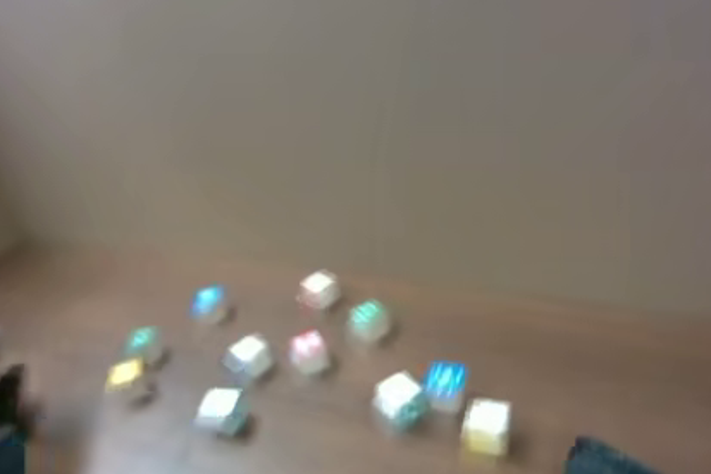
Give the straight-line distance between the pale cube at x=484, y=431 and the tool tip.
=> About 39.6 centimetres.
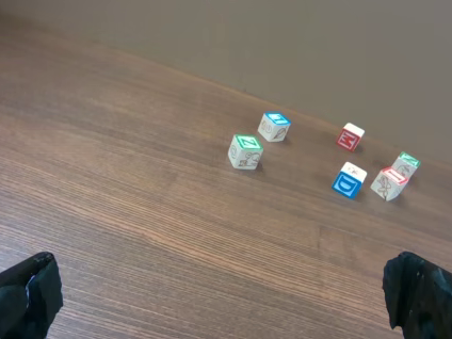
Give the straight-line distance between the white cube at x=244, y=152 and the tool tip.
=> About 32.1 centimetres.
